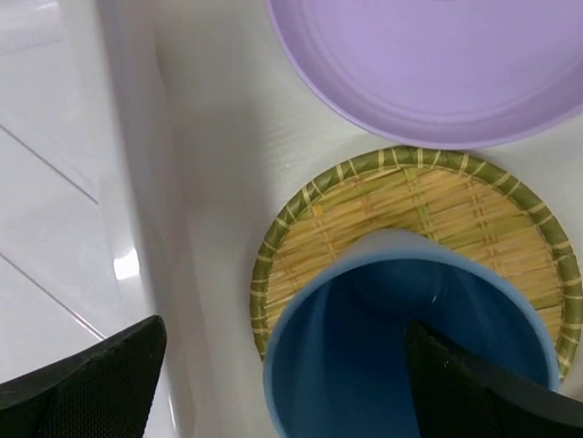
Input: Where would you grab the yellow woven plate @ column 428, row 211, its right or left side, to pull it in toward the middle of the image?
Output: left
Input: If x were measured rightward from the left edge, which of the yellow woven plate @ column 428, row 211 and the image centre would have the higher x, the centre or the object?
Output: the object
